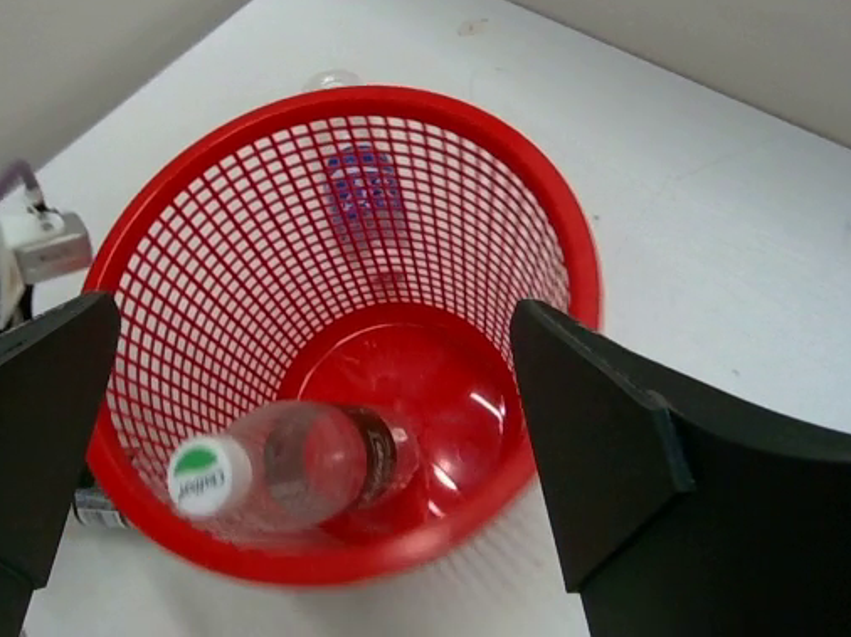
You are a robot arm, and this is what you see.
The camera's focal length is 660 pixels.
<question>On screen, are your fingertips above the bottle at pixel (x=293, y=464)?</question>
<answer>yes</answer>
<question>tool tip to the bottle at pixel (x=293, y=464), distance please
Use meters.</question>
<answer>0.169</answer>
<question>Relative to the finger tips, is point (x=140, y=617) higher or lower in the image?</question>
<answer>lower</answer>
